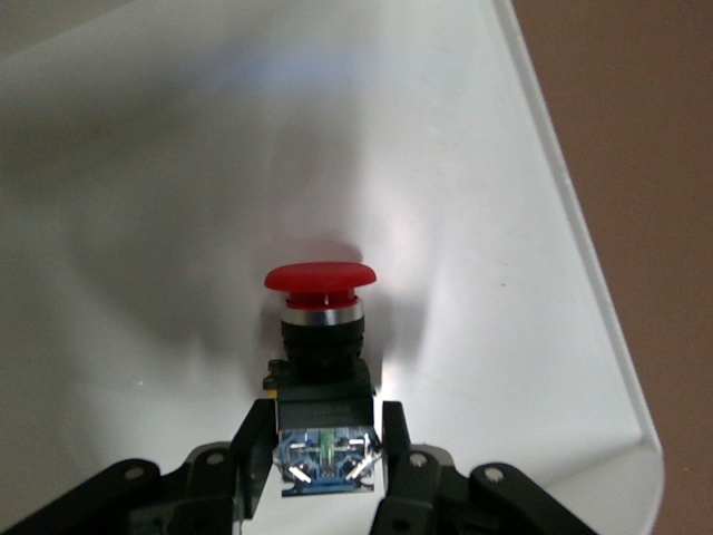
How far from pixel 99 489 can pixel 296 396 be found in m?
0.06

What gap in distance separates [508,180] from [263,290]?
0.11 m

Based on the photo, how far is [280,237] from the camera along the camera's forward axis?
16.7cm

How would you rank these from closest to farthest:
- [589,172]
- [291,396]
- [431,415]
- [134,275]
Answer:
1. [291,396]
2. [134,275]
3. [431,415]
4. [589,172]

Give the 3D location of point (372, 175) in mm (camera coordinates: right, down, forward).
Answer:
(5, -36, 167)

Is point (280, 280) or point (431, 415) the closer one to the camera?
point (280, 280)

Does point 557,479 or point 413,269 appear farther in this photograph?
point 557,479

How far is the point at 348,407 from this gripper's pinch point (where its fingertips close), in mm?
23

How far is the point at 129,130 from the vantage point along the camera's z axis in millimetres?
155

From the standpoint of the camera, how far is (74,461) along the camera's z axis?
0.17 m

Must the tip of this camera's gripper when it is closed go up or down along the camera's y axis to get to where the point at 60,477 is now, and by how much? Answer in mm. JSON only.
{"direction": "down", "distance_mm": 26}

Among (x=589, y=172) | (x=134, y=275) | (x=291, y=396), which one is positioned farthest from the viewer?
(x=589, y=172)

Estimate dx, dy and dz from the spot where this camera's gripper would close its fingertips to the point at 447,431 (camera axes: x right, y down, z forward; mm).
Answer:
(50, 13, 28)

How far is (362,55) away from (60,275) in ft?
0.46

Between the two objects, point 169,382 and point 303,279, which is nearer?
point 303,279

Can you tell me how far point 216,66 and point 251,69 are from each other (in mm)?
12

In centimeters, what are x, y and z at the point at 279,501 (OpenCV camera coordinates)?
(-3.6, 10.5, 19.3)

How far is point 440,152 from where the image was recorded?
168 millimetres

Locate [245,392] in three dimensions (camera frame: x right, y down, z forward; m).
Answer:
(-0.047, 0.051, 0.177)

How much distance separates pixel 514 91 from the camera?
6.63 inches

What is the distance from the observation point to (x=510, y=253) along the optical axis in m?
0.18

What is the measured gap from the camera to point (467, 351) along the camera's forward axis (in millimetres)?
185

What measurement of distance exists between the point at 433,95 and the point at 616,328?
0.424 ft

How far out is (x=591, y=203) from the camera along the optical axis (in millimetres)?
300

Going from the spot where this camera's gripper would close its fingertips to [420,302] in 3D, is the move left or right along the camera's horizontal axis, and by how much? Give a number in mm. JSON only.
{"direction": "right", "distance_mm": 36}

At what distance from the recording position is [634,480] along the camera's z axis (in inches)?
7.41

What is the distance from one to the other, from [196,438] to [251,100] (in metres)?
0.14
